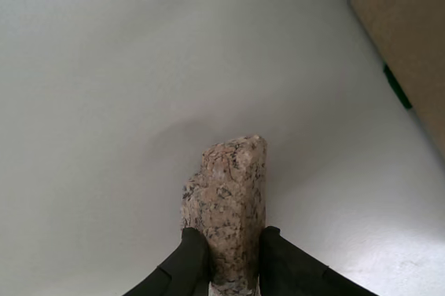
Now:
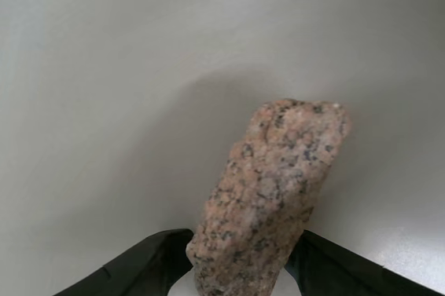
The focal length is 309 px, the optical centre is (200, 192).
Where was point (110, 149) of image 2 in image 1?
[117, 196]
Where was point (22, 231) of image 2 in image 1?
[54, 265]
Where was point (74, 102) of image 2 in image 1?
[87, 163]
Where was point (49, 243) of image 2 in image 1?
[75, 273]
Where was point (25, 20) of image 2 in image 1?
[47, 105]
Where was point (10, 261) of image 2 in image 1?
[47, 289]
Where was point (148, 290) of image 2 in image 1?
on the gripper
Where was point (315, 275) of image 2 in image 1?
on the gripper
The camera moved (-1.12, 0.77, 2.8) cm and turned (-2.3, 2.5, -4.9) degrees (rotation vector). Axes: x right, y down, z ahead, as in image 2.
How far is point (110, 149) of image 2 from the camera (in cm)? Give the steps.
Match in image 1: (117, 196)
Lens distortion: small
With the camera's turn undone = (117, 196) rotated by (2.3, -2.5, 4.9) degrees = (103, 176)
Parallax in y = 176 - 149 = 27 px
Pixels from centre = 176 - 192 = -16 px
Depth = (focal length * move down - pixels from centre * move ahead) / parallax = (309 * 0.77 - (-16) * 2.8) / 27 = (237.93 - (-44.8)) / 27 = 282.73 / 27 = 10.5 cm
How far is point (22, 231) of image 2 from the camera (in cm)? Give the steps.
Match in image 1: (54, 265)
Lens distortion: small
With the camera's turn undone = (54, 265) rotated by (2.3, -2.5, 4.9) degrees = (33, 240)
Parallax in x = 33 - 22 = 11 px
Pixels from centre = 33 - 200 = -167 px
Depth = (focal length * move right - pixels from centre * move ahead) / parallax = (309 * (-1.12) - (-167) * 2.8) / 11 = (-346.08 - (-467.6)) / 11 = 121.52 / 11 = 11.0 cm
